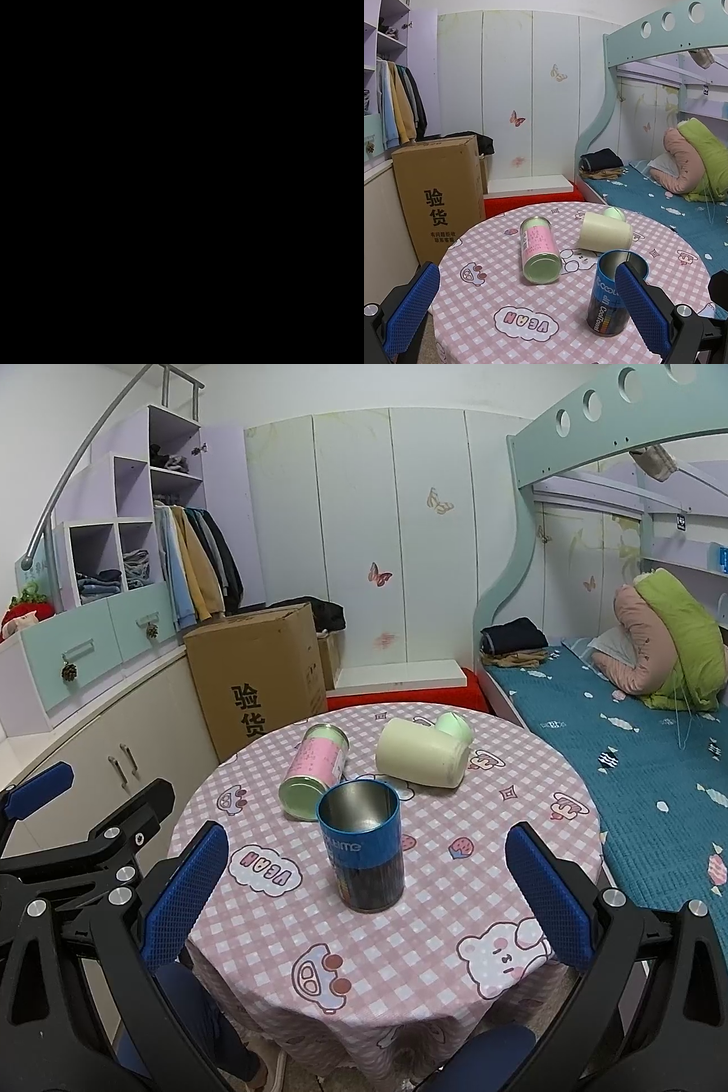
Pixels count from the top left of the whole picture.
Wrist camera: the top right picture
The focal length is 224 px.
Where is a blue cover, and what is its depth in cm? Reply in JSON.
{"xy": [709, 221], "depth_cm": 99.0}
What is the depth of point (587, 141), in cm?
178.6
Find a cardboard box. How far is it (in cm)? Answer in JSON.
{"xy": [443, 195], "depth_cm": 111.3}
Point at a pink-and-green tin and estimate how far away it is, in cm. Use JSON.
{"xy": [540, 250], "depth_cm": 35.3}
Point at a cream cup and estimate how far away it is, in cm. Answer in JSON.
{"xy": [605, 236], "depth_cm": 40.4}
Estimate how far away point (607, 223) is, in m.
0.413
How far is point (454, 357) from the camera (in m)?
0.234
